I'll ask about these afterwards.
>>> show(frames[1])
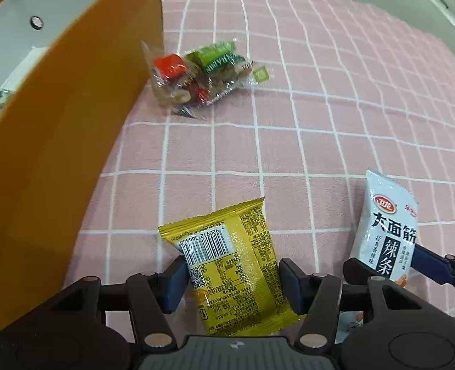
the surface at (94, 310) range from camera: 0.069 m
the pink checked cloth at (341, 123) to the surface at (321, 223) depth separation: 0.041 m
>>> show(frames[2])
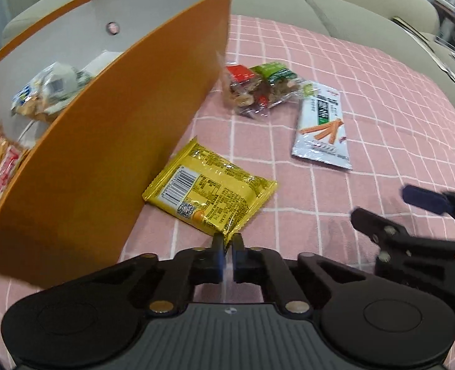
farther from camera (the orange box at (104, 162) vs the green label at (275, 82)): the green label
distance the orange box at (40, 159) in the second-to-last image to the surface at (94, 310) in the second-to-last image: 0.093 m
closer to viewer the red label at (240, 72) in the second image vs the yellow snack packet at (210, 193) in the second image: the yellow snack packet
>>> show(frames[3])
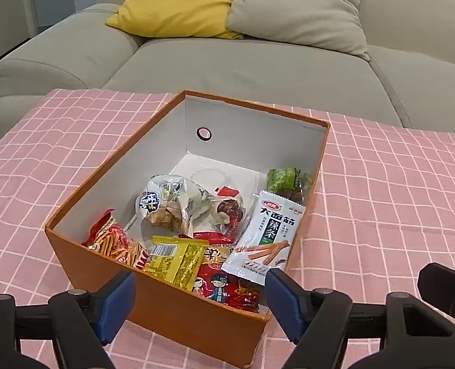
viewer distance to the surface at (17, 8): 2.150 m
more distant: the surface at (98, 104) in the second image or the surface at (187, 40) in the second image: the surface at (187, 40) in the second image
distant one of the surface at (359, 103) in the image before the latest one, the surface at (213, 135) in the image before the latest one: the surface at (359, 103) in the image before the latest one
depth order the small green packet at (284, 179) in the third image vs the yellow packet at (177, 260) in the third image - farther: the small green packet
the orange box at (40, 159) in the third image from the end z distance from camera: 0.116 m
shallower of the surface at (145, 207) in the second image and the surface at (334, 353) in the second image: the surface at (334, 353) in the second image
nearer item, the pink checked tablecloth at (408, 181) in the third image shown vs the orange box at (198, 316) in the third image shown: the orange box
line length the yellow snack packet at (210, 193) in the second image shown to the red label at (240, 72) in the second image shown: 0.125 m
